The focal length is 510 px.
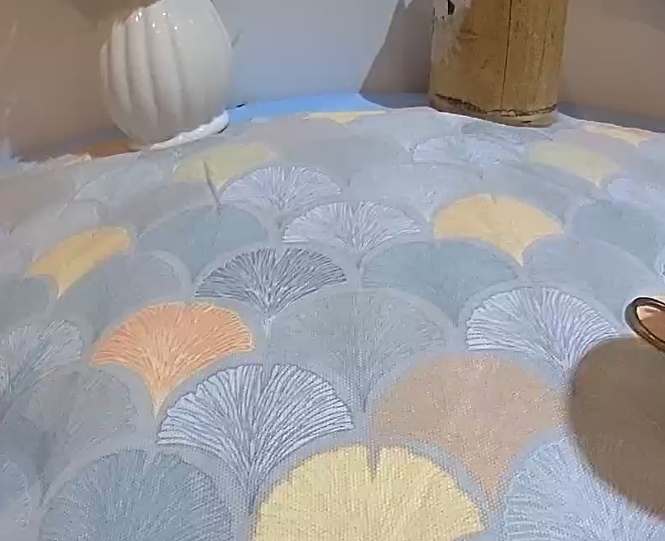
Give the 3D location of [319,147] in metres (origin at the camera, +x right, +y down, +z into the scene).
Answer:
(-0.007, -0.070, 0.281)

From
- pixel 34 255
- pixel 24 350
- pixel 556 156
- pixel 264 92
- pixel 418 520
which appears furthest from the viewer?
pixel 264 92

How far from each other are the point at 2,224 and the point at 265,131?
17.1cm

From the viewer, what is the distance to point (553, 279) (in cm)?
18.7

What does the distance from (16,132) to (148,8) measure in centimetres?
21.9

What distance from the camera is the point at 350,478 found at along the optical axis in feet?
0.416

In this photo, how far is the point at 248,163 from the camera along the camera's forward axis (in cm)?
27.3

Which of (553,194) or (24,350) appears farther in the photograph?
(553,194)

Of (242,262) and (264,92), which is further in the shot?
(264,92)

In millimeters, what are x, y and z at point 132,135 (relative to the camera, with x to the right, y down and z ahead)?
(-132, -98, 321)

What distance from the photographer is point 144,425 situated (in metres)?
0.145

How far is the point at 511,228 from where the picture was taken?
0.215m

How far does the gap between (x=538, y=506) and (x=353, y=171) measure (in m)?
0.186

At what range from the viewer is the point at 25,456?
0.137m

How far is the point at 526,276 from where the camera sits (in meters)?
0.189

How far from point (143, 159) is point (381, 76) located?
0.200 metres

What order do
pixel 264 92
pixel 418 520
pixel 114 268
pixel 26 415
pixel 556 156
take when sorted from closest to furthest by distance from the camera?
1. pixel 418 520
2. pixel 26 415
3. pixel 114 268
4. pixel 556 156
5. pixel 264 92

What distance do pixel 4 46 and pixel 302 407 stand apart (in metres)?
0.420

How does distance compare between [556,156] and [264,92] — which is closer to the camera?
[556,156]

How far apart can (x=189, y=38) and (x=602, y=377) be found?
286 mm

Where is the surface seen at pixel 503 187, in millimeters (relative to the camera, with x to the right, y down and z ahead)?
(83, -44, 243)

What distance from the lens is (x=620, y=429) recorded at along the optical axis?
0.131 meters

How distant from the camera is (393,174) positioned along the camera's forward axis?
256mm
